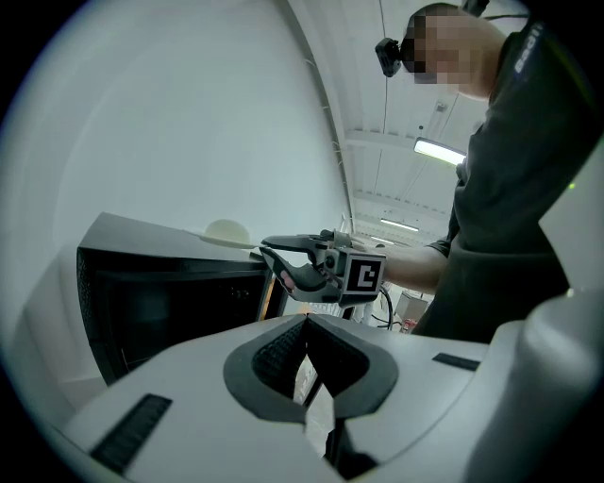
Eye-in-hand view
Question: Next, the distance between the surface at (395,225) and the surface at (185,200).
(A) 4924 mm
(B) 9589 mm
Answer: A

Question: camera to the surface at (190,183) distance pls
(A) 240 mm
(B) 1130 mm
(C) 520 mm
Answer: C

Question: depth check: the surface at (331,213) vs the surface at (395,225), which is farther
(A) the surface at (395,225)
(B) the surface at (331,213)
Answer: A

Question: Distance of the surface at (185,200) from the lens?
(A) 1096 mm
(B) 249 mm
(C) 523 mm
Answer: C

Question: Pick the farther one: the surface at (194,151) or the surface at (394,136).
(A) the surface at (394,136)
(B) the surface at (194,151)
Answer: A

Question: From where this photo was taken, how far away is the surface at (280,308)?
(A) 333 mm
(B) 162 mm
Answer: A

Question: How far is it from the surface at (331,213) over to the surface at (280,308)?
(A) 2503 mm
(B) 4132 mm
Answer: A

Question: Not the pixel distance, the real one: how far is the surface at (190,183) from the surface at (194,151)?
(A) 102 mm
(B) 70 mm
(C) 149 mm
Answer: C

